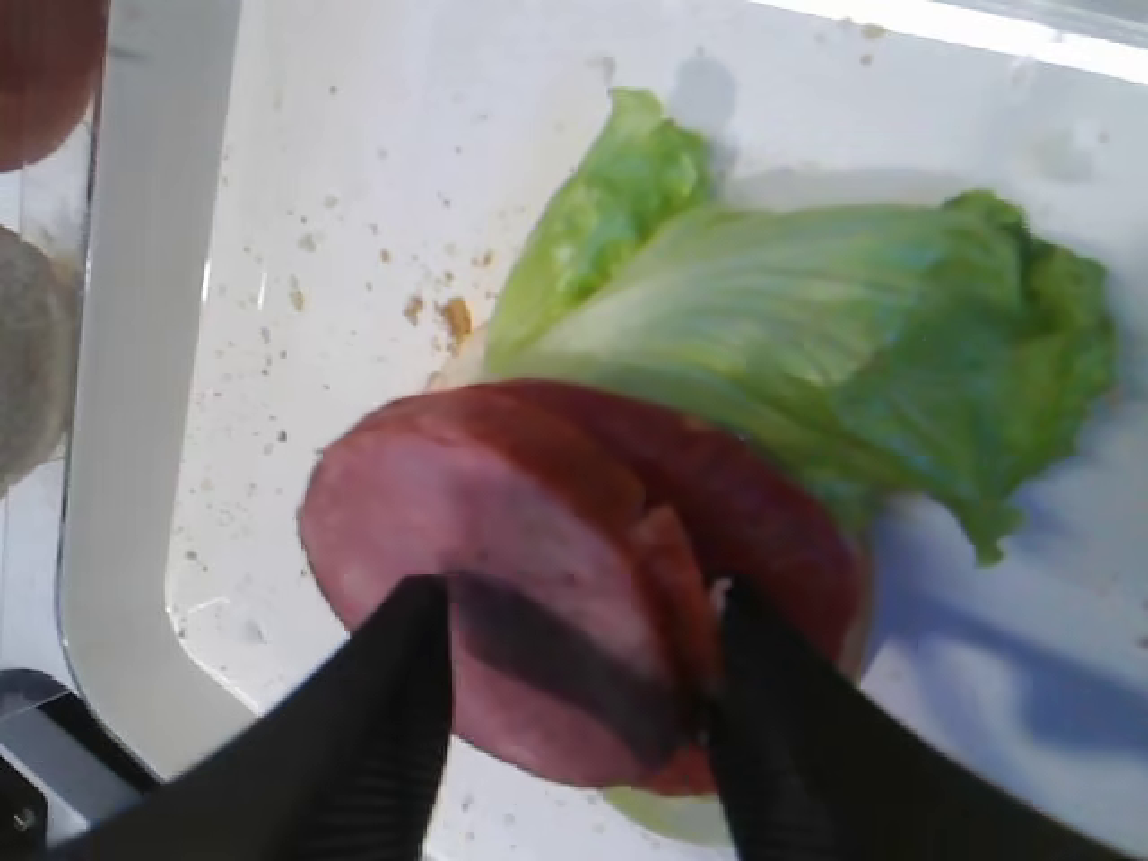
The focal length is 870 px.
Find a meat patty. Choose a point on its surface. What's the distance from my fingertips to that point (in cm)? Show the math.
Where the fingertips would meet: pixel (577, 645), depth: about 11.9 cm
Meat patty: pixel (469, 558), depth: about 11.0 cm
Ahead = object depth - fingertip depth = 11.0 - 11.9 = -0.9 cm
Right of the fingertips: about -1.4 cm
Down from the fingertips: about -1.4 cm
Straight-line distance = sqrt(ahead^2 + right^2 + down^2) = sqrt((-0.9)^2 + (-1.4)^2 + (-1.4)^2) = 2.2 cm
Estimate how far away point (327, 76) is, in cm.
18.1
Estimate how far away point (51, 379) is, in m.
0.23
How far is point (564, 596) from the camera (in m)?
0.10
